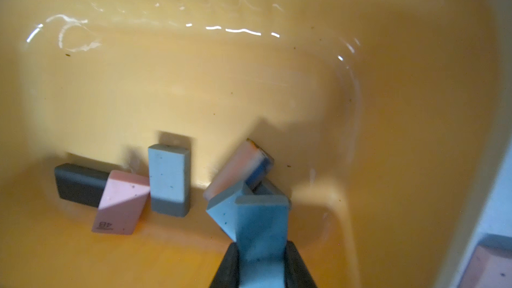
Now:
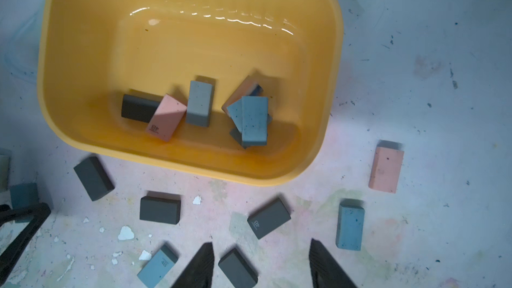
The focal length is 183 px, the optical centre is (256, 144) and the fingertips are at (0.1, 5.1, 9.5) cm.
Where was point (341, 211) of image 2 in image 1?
out of view
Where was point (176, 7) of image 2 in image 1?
[106, 12]
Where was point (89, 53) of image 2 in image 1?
out of view
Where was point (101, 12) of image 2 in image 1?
out of view
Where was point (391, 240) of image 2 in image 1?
out of view
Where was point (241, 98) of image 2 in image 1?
[232, 196]
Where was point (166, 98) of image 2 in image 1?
[112, 183]
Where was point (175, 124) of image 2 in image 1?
[137, 213]
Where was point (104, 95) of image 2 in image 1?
[30, 165]
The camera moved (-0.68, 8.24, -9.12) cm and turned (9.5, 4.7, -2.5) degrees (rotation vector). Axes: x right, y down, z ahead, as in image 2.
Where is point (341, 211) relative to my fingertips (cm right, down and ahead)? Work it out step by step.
Same point in image 1: out of view, so can't triangulate
Depth by eye ≈ 20.4 cm
Right of the camera ≈ 9.5 cm
Down from the camera ≈ 7.0 cm
Offset = (right, down, depth) − fingertips = (9.5, 7.0, 20.4) − (0.1, 5.1, 9.5) = (9.4, 1.9, 10.9) cm
Between the fingers? no
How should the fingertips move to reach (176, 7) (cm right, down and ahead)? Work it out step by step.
Same point in image 1: (106, 12)
Lens distortion: small
With the camera's turn undone = (106, 12) rotated by (-9.5, -4.7, 2.5) degrees = (102, 40)
Disparity in x = 102 − 176 = -74 px
Pixels from centre = 102 − 256 = -154 px
Depth = (focal length × move right − pixels from centre × move ahead) ÷ disparity = (183 × (-0.68) − (-154) × (-9.12)) ÷ (-74) = (-124.44 − 1404.48) ÷ (-74) = -1528.92 ÷ (-74) = 20.7 cm
Right of the camera ≈ -9.1 cm
Down from the camera ≈ -14.4 cm
Offset = (right, down, depth) − fingertips = (-9.1, -14.4, 20.7) − (0.1, 5.1, 9.5) = (-9.2, -19.5, 11.2) cm
Between the fingers? no
